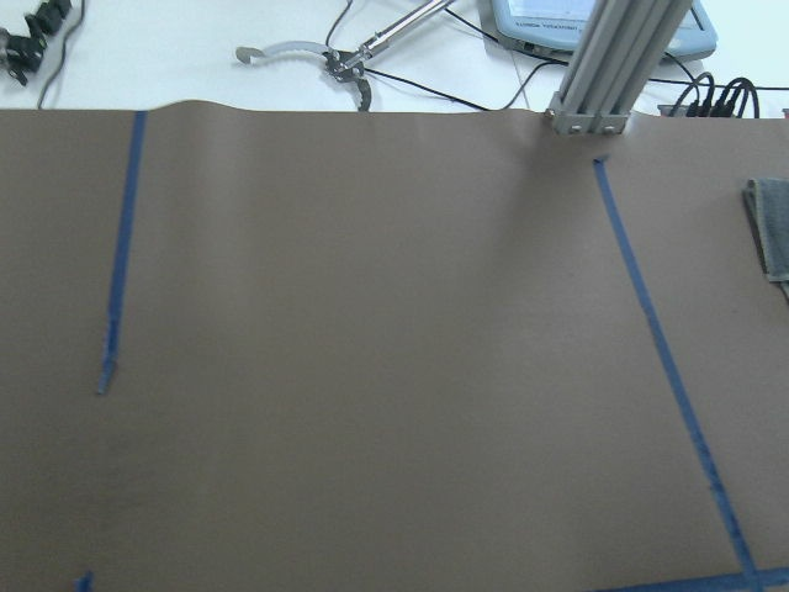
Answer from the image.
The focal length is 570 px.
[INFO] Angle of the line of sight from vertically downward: 30°
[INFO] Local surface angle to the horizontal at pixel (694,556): 0°
